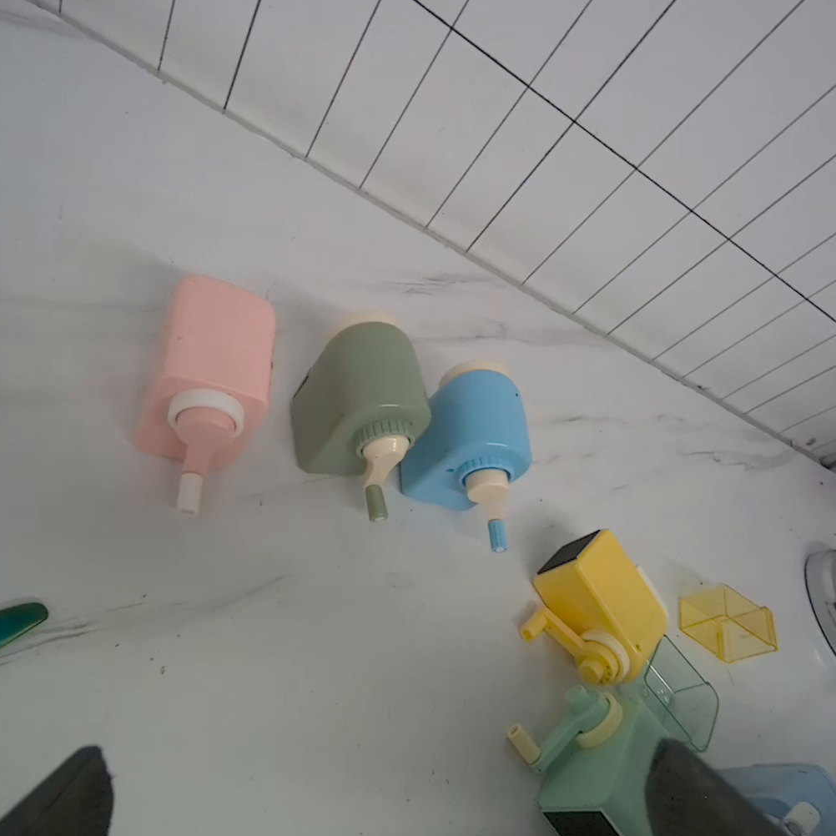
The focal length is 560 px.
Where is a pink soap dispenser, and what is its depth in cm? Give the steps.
Pixel: (203, 412)
Opposite edges: (177, 505), (238, 287)
Apparent span = √((238 − 177)² + (505 − 287)²) = 226 px
Actual span ≈ 10.8 cm
Depth = focal length × actual span / apparent span = 560 × 10.8 / 226 = 26.8 cm
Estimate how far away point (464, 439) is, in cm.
33.5
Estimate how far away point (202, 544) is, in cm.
29.9
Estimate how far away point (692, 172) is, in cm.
50.5
